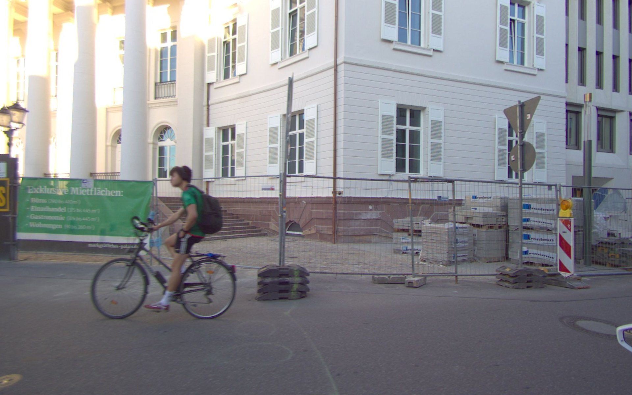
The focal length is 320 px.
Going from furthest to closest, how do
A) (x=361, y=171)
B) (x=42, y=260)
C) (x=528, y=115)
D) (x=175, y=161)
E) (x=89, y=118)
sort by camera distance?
(x=175, y=161), (x=89, y=118), (x=361, y=171), (x=42, y=260), (x=528, y=115)

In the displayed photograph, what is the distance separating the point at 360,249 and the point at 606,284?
5.87m

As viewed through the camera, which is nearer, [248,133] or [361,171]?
[361,171]

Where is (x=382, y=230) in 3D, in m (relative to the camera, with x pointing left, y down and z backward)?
(-2.46, 1.12, -12.51)

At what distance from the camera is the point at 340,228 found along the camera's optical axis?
472 inches

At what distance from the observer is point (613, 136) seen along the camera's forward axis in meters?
17.6

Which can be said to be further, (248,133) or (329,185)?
(248,133)

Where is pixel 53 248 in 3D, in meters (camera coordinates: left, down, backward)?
(6.41, 1.13, -7.84)

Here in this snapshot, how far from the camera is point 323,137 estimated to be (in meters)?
12.7

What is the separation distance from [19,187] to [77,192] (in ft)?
4.75

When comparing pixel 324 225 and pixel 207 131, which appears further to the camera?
pixel 207 131

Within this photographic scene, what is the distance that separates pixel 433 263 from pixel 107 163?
1865 centimetres

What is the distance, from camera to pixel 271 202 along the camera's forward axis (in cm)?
1476

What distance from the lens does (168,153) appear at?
17.7 meters

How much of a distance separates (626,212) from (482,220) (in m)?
9.22

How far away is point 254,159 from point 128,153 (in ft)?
17.1

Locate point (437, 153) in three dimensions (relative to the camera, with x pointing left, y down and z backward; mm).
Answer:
(-4859, -1838, -13252)

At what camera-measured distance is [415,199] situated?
509 inches

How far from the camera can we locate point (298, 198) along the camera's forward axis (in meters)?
13.6

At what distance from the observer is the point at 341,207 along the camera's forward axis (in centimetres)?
1201

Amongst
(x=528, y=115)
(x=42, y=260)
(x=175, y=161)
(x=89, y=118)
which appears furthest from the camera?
(x=175, y=161)

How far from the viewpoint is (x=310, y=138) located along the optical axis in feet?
43.0

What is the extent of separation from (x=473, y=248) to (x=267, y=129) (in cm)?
980
